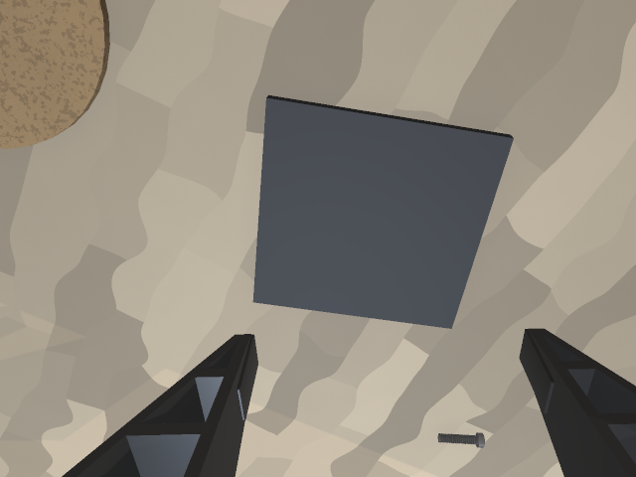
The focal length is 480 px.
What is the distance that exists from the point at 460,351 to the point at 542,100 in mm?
124

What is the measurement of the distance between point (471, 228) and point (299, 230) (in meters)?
0.071

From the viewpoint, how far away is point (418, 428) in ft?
0.860

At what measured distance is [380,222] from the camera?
19.7 centimetres

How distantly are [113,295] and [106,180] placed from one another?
5.9cm

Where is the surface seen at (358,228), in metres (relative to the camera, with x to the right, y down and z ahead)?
(0.017, -0.004, 0.199)

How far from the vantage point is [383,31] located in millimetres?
166

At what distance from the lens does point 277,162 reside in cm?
18.8

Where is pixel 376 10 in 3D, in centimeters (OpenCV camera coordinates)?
(2.0, -7.8, 16.3)

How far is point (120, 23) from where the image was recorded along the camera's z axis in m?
0.173

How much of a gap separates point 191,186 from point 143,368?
0.109m

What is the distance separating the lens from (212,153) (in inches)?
7.63

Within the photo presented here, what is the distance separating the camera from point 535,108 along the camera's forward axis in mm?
173

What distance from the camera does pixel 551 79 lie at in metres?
0.168

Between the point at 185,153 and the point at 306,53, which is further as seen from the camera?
the point at 185,153
